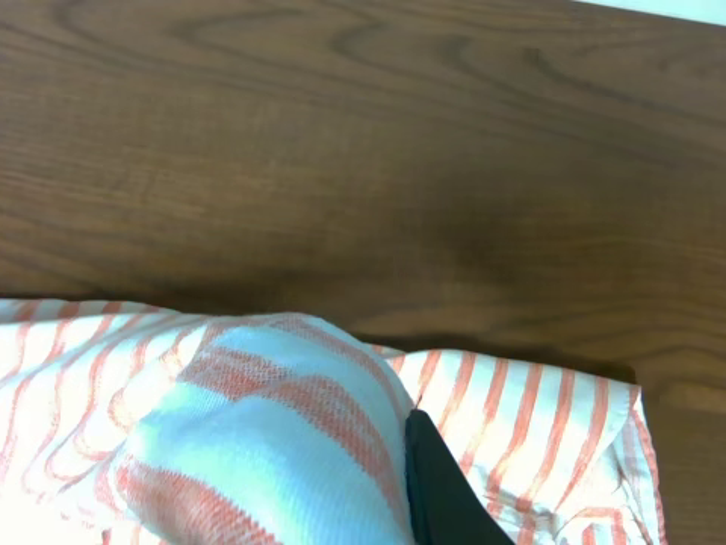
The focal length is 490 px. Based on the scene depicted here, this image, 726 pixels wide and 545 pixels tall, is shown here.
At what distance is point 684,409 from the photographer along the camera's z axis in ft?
1.063

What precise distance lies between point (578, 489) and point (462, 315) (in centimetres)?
13.1

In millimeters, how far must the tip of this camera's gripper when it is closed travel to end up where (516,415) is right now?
227

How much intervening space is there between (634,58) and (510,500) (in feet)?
1.243

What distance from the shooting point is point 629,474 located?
311 millimetres

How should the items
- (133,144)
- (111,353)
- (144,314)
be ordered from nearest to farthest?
(111,353)
(144,314)
(133,144)

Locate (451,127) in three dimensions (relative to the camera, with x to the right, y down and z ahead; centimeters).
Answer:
(7.2, -11.7, 39.3)

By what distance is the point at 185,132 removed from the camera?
39.2 cm

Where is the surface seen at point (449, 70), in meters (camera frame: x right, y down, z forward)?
(0.074, -0.171, 0.410)

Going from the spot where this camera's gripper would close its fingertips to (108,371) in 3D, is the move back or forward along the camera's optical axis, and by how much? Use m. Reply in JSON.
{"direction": "forward", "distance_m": 0.199}

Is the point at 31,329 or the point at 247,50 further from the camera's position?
the point at 247,50

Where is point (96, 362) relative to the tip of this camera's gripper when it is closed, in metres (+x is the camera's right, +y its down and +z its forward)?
(-0.162, 0.019, 0.202)

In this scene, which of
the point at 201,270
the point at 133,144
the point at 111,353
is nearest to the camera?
the point at 111,353

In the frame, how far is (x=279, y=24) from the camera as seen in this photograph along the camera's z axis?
1.395 ft

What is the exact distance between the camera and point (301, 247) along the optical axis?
0.362 m

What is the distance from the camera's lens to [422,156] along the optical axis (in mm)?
385

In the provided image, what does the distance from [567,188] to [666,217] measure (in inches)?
3.12

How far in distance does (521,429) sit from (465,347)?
2.62 inches

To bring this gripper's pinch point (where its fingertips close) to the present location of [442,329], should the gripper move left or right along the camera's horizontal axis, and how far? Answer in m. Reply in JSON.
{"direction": "right", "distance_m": 0.051}

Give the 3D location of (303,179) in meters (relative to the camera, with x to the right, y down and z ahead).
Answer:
(-0.045, -0.071, 0.379)

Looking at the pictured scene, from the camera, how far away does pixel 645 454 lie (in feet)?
1.025

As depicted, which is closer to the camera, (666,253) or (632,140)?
(666,253)

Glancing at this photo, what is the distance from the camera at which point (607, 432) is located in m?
0.294

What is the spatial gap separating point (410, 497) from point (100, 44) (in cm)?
47.3

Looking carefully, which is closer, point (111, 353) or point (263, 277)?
point (111, 353)

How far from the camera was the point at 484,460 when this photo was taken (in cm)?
29.8

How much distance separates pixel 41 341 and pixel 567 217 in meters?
0.374
